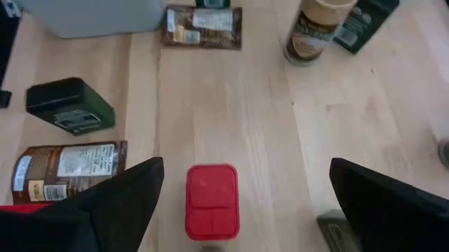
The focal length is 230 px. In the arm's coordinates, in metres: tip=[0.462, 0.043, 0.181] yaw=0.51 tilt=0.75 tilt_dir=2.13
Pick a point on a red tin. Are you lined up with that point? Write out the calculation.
Red tin: pixel (211, 201)
Spot straight below the gripper: (241, 198)
Gap right in the picture ≈ -0.027 m
Gap up in the picture ≈ -0.010 m
Picture right, in the arm's axes = (cos(yaw), sin(yaw)) = (cos(0.51), sin(0.51)) = (0.873, 0.488)
Picture up, in the arm's axes = (-sin(yaw), cos(yaw)) = (-0.488, 0.873)
Move = gap right × picture right + gap up × picture up = -0.027 × (0.873, 0.488) + (-0.010) × (-0.488, 0.873) = (-0.019, -0.022) m
Target = tip + move = (0.462, 0.043) + (-0.019, -0.022) = (0.443, 0.021) m
Distance to move = √((-0.019)² + (-0.022)²) = 0.029 m
Lined up (within 0.02 m)? 0.029 ≥ 0.02, so no
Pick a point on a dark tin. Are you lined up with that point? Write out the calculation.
Dark tin: pixel (71, 105)
Spot straight below the gripper: (241, 198)
Gap right in the picture ≈ -0.181 m
Gap up in the picture ≈ 0.088 m
Picture right, in the arm's axes = (cos(yaw), sin(yaw)) = (cos(0.51), sin(0.51)) = (0.873, 0.488)
Picture up, in the arm's axes = (-sin(yaw), cos(yaw)) = (-0.488, 0.873)
Move = gap right × picture right + gap up × picture up = -0.181 × (0.873, 0.488) + 0.088 × (-0.488, 0.873) = (-0.201, -0.012) m
Target = tip + move = (0.462, 0.043) + (-0.201, -0.012) = (0.261, 0.031) m
Distance to move = √((-0.201)² + (-0.012)²) = 0.201 m
Lined up (within 0.02 m)? 0.201 ≥ 0.02, so no
